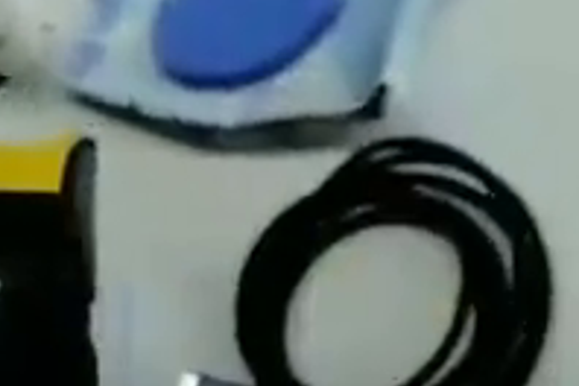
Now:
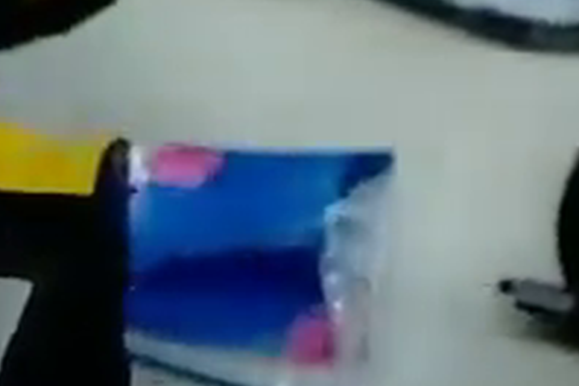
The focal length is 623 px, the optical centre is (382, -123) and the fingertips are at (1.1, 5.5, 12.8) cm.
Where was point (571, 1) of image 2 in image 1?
[248, 102]
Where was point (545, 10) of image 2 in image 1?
[222, 114]
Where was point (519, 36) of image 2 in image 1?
[206, 140]
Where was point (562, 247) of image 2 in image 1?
[242, 344]
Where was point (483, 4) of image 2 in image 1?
[173, 112]
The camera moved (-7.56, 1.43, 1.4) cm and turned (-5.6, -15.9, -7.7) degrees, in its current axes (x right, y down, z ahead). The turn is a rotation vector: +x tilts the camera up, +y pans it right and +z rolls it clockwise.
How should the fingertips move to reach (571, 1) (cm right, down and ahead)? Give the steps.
In image 1: (248, 102)
Lens distortion: too large to triangulate
Depth by eye ~ 25.3 cm
Right of the camera ~ 8.1 cm
Down from the camera ~ 5.3 cm
From the fingertips = (right, down, depth) - fingertips = (8.1, 5.3, 25.3) - (1.1, 5.5, 12.8) = (7.0, -0.2, 12.5) cm
Between the fingers? no
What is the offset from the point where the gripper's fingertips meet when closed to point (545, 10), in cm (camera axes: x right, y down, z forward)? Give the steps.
In image 1: (222, 114)
Lens distortion: too large to triangulate
Depth by eye ~ 25.1 cm
Right of the camera ~ 6.8 cm
Down from the camera ~ 5.6 cm
From the fingertips = (right, down, depth) - fingertips = (6.8, 5.6, 25.1) - (1.1, 5.5, 12.8) = (5.7, 0.1, 12.3) cm
Between the fingers? no
